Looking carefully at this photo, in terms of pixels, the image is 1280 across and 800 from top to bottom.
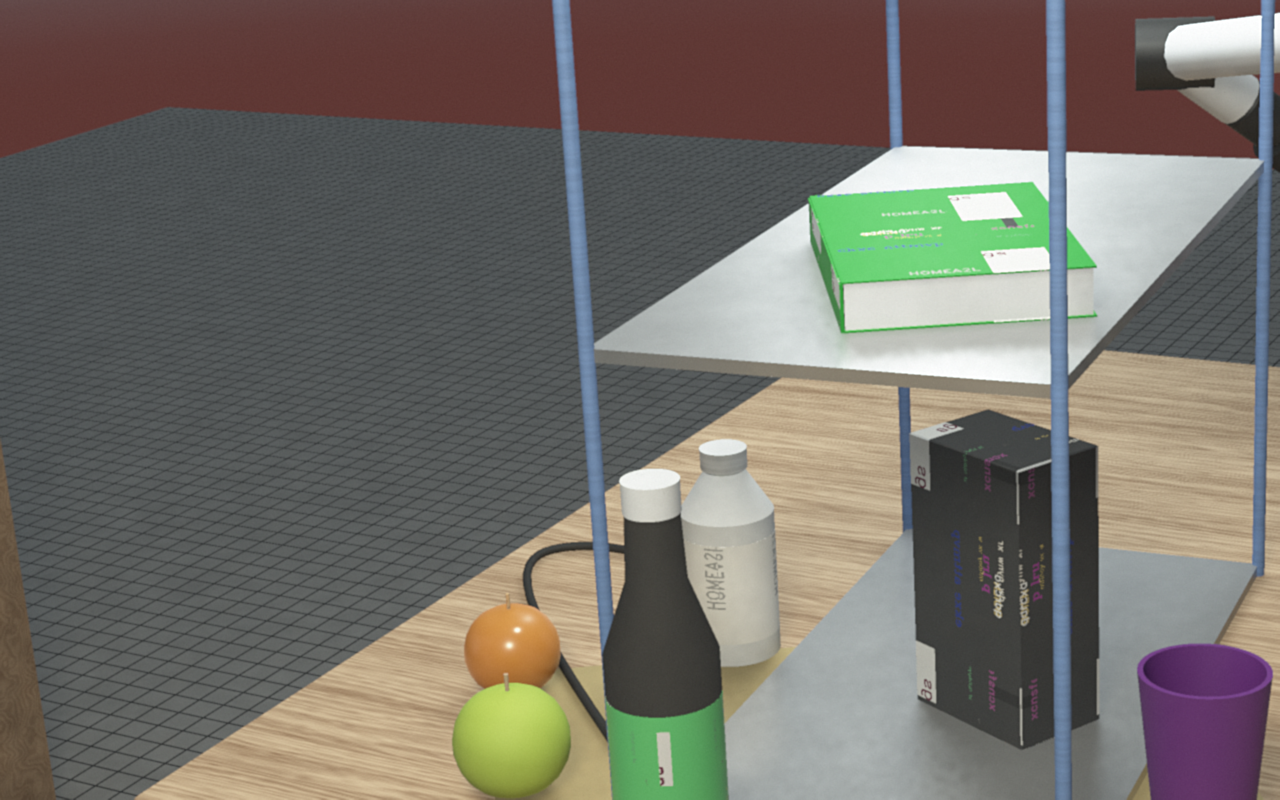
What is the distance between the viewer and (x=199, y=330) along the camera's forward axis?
5.029 m

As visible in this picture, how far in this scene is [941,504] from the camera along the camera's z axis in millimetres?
1386

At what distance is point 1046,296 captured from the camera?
1222mm

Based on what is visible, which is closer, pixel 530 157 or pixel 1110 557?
pixel 1110 557

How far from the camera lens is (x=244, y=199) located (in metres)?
6.178

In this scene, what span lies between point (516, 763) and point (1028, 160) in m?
0.531

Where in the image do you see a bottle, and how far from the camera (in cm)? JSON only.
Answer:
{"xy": [661, 659], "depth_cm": 119.4}

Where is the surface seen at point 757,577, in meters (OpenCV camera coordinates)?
(0.074, 0.112, 1.515)

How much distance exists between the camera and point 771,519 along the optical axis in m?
1.518

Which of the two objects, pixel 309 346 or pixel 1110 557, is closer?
pixel 1110 557

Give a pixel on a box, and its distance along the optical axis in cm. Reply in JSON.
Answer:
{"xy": [1001, 575], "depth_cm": 135.6}

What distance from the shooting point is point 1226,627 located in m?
1.532

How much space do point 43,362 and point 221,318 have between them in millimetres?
407

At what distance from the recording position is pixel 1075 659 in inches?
54.51

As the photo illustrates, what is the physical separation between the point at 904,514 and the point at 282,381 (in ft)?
10.060

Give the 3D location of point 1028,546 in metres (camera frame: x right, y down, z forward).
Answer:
(0.217, 0.082, 1.341)

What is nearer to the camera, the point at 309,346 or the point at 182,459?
the point at 182,459

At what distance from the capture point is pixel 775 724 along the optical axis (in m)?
1.430

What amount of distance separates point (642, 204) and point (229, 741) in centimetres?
443.2
